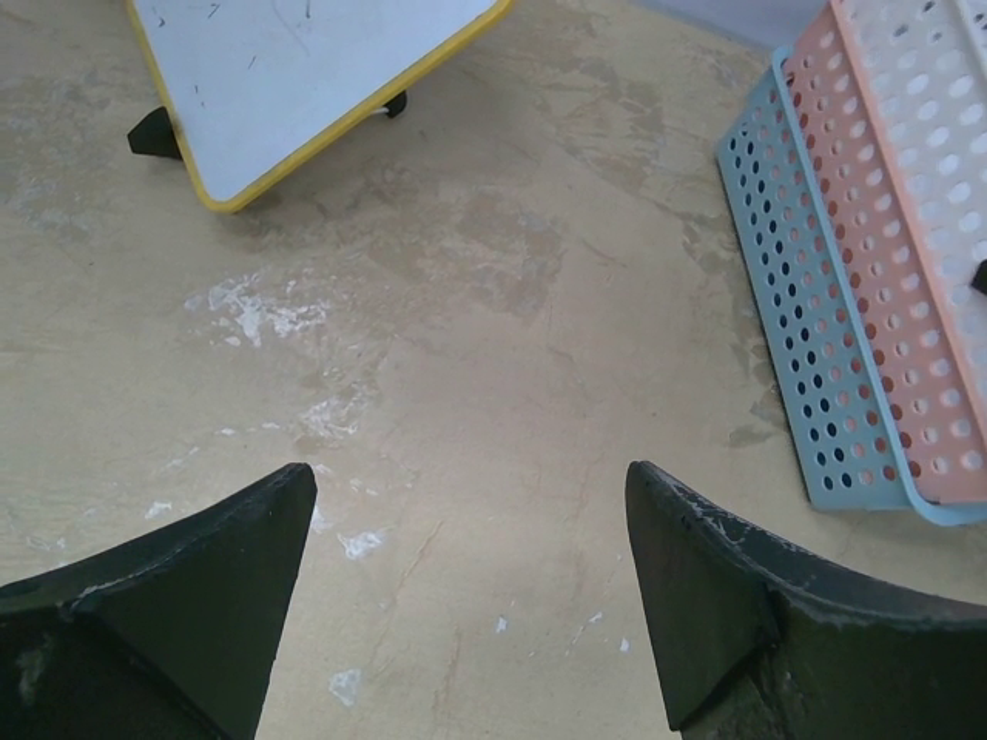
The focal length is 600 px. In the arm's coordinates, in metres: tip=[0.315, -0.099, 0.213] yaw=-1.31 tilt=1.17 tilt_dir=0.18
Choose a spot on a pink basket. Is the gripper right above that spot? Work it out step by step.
Pink basket: pixel (941, 430)
Spot straight below the gripper: (416, 534)
Gap right in the picture ≈ 0.236 m
Gap up in the picture ≈ 0.040 m
Picture right, in the arm's axes = (cos(yaw), sin(yaw)) = (cos(-1.31), sin(-1.31)) = (0.258, -0.966)
Picture up, in the arm's axes = (-sin(yaw), cos(yaw)) = (0.966, 0.258)
Move = gap right × picture right + gap up × picture up = 0.236 × (0.258, -0.966) + 0.040 × (0.966, 0.258) = (0.100, -0.218) m
Goal = tip + move = (0.315, -0.099) + (0.100, -0.218) = (0.415, -0.317) m
Distance to move = √(0.100² + (-0.218)²) = 0.240 m
Lined up (within 0.02 m)? 0.240 ≥ 0.02, so no
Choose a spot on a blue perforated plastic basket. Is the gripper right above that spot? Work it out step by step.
Blue perforated plastic basket: pixel (852, 455)
Spot straight below the gripper: (416, 534)
Gap right in the picture ≈ 0.238 m
Gap up in the picture ≈ 0.041 m
Picture right, in the arm's axes = (cos(yaw), sin(yaw)) = (cos(-1.31), sin(-1.31)) = (0.258, -0.966)
Picture up, in the arm's axes = (-sin(yaw), cos(yaw)) = (0.966, 0.258)
Move = gap right × picture right + gap up × picture up = 0.238 × (0.258, -0.966) + 0.041 × (0.966, 0.258) = (0.101, -0.219) m
Goal = tip + move = (0.315, -0.099) + (0.101, -0.219) = (0.416, -0.318) m
Distance to move = √(0.101² + (-0.219)²) = 0.241 m
Lined up (within 0.02 m)? 0.241 ≥ 0.02, so no
